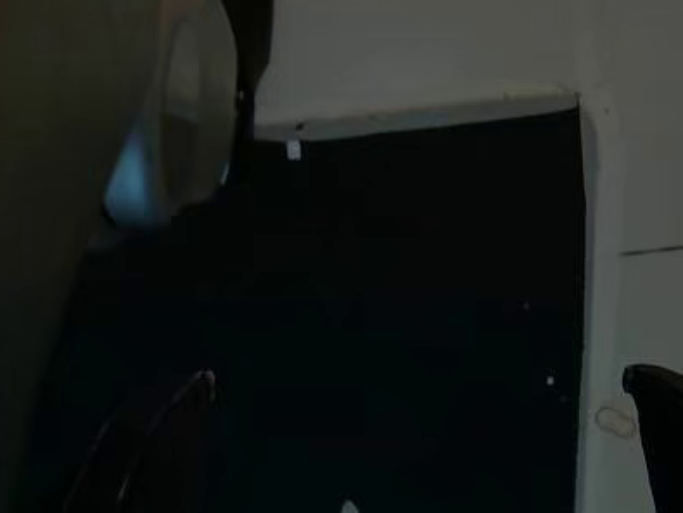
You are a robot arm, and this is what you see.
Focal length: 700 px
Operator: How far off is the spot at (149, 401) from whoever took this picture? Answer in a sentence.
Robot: The estimated depth of the spot at (149, 401) from the camera is 89 mm.
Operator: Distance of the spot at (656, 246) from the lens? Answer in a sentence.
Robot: Along the camera's viewing axis, the spot at (656, 246) is 627 mm out.
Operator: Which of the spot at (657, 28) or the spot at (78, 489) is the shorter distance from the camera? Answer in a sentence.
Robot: Of the spot at (657, 28) and the spot at (78, 489), the lower depth value goes to the spot at (78, 489).
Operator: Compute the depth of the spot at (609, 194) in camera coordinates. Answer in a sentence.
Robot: The spot at (609, 194) has a depth from the camera of 614 mm.
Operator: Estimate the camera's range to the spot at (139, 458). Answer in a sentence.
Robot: In this image, the depth of the spot at (139, 458) is roughly 80 mm.
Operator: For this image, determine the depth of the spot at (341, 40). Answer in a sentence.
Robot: The spot at (341, 40) has a depth from the camera of 560 mm.
